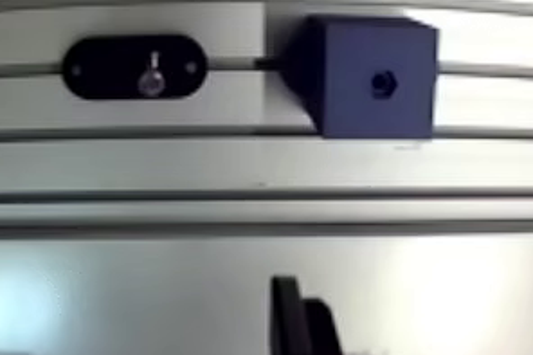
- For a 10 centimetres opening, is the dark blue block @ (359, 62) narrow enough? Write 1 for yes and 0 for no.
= 1
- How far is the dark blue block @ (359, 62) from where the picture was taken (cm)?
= 42.3
